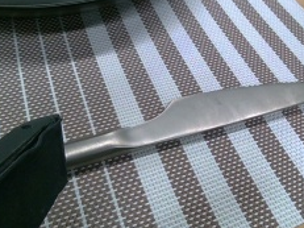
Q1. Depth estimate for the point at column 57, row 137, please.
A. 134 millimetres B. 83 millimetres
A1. B.

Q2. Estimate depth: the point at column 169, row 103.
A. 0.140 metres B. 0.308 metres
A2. A.

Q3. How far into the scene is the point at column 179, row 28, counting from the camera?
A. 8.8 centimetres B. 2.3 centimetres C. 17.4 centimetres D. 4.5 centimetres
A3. C.

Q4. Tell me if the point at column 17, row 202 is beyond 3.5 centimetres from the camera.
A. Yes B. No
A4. A.

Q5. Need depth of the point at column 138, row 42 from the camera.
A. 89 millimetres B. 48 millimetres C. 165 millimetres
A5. C.

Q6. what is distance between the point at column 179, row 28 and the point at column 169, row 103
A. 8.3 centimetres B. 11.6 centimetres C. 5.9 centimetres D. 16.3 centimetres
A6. C.

